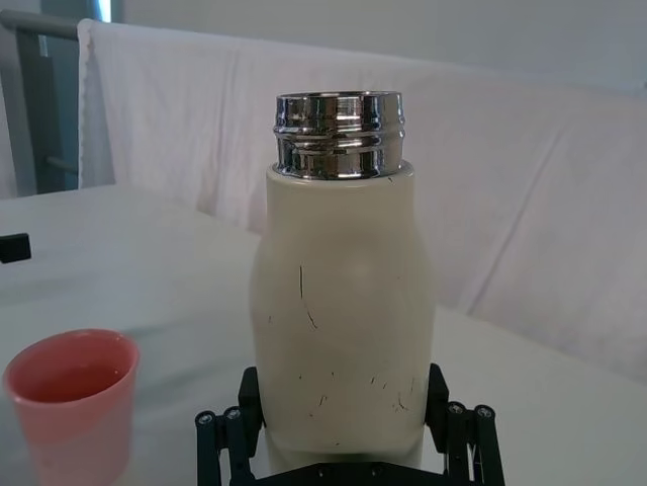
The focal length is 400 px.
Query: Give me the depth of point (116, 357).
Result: Roughly 25.9 cm from the viewpoint.
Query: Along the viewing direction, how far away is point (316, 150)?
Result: The depth is 11.4 cm.
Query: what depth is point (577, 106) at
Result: 46.2 cm or so.
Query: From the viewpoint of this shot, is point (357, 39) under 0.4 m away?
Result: no
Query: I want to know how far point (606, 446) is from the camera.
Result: Roughly 35.4 cm from the viewpoint.
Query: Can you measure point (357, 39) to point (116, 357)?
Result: Around 70.9 cm, point to point.
